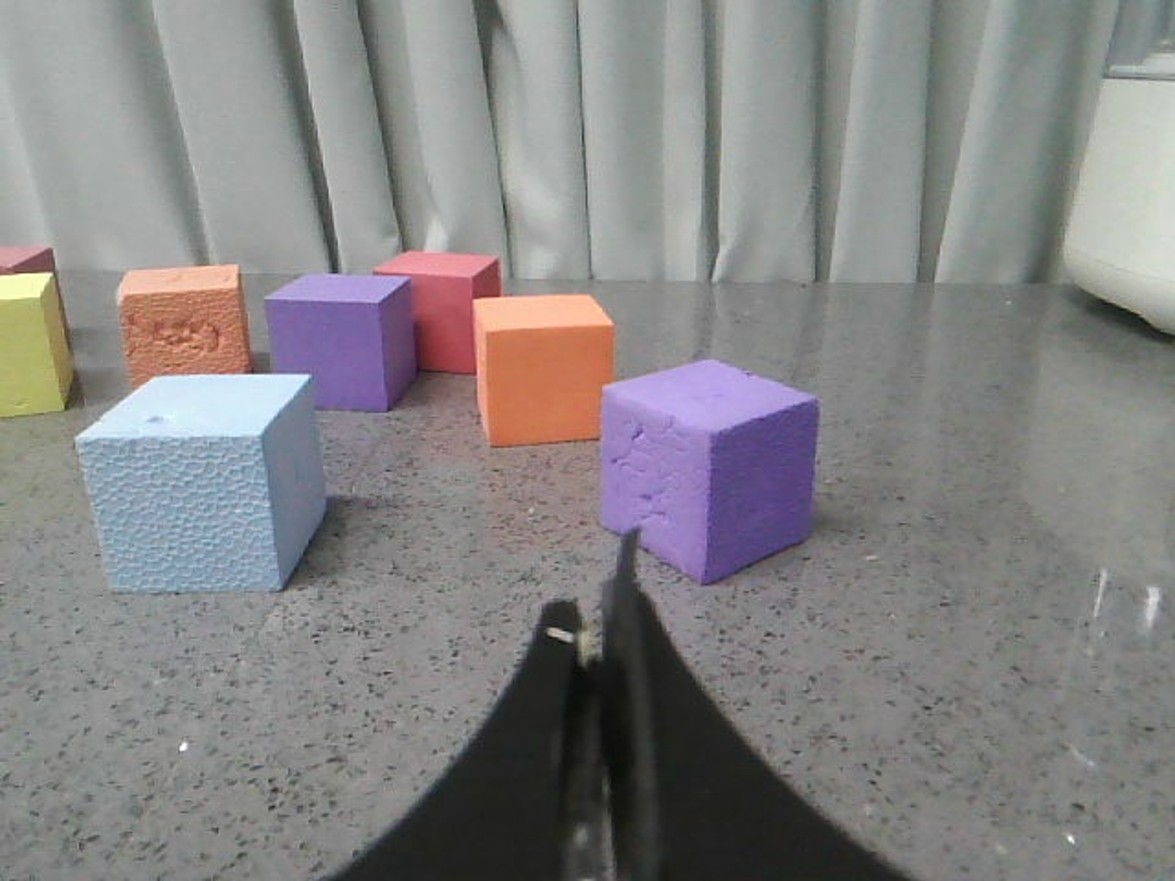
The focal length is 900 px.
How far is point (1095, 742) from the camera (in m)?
0.25
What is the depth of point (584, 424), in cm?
43.9
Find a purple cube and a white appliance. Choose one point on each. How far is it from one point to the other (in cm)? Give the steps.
Purple cube: at (711, 465), depth ≈ 30.2 cm
White appliance: at (1130, 184), depth ≈ 59.1 cm
Gap in the image plane ≈ 35.4 cm
Depth gap = 59.1 - 30.2 = 28.9 cm
Straight-line distance = √(gap in the image plane² + depth gap²) = √(35.4² + 28.9²) = 45.7 cm
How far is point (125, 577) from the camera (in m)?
0.32
